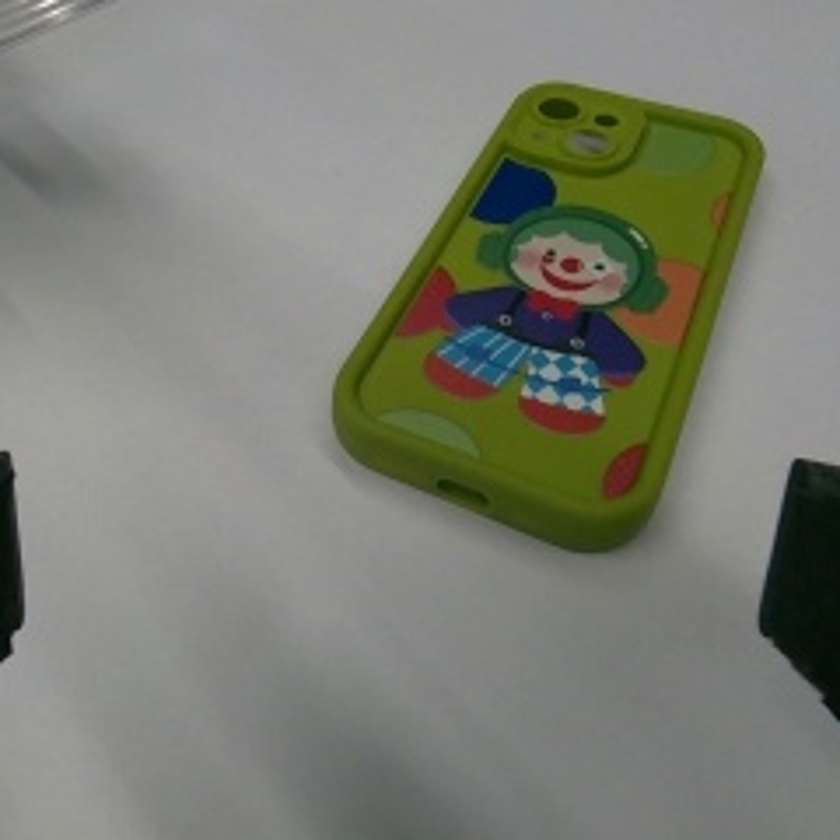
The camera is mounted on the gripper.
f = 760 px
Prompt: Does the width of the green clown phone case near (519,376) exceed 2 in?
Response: Yep.

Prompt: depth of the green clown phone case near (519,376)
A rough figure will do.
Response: 0.18 m.

